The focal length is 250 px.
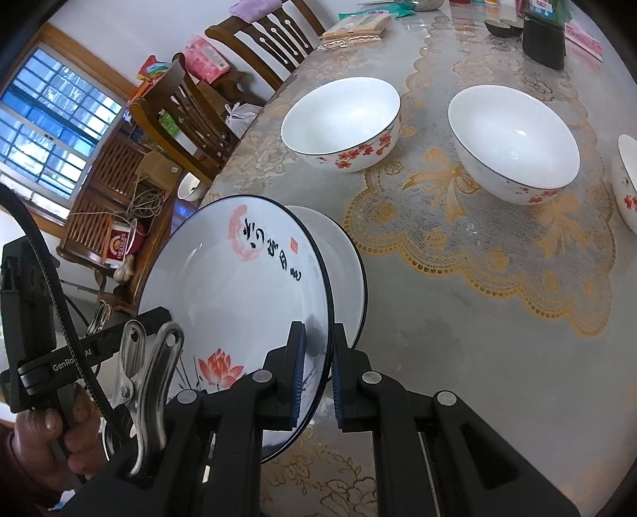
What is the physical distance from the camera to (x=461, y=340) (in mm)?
163

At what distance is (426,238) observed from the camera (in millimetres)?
199

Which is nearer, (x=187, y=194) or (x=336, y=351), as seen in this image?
(x=336, y=351)

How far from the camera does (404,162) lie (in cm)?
22.9

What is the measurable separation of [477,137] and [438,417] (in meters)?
0.236

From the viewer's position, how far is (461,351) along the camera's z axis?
0.525 feet

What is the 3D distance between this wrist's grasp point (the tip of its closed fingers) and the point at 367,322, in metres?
0.083

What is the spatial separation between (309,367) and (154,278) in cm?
15.7

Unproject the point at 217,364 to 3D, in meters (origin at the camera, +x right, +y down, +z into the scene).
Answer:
(-0.070, 0.069, 0.150)

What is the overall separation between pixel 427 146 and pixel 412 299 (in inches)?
6.51

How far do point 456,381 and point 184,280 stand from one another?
0.235 meters

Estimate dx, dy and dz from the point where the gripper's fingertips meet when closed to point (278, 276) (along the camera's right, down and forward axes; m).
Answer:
(-0.025, -0.030, 0.018)

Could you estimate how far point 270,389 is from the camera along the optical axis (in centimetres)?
7.3

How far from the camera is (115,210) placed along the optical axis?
4.129ft

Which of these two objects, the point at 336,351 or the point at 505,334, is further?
the point at 505,334

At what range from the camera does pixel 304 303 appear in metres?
0.130

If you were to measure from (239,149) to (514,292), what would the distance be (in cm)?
42.3

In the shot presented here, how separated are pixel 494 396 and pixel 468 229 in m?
0.144

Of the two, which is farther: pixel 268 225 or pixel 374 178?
pixel 374 178

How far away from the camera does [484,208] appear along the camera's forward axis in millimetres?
181

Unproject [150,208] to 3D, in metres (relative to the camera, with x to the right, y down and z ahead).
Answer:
(-1.147, -0.392, 1.347)

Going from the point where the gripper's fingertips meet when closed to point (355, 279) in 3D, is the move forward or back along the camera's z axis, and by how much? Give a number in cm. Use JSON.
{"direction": "forward", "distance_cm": 4.9}

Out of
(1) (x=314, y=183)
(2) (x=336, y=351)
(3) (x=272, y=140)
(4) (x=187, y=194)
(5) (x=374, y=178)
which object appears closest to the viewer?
(2) (x=336, y=351)

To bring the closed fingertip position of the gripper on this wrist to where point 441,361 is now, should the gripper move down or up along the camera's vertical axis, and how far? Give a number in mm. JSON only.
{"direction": "down", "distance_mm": 39}

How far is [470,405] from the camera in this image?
0.460 ft

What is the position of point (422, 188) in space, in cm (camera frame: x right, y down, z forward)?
(10.0, -7.4, 21.3)

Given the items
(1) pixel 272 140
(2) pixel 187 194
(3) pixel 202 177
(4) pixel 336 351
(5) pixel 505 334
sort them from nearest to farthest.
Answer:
(4) pixel 336 351 → (5) pixel 505 334 → (1) pixel 272 140 → (3) pixel 202 177 → (2) pixel 187 194
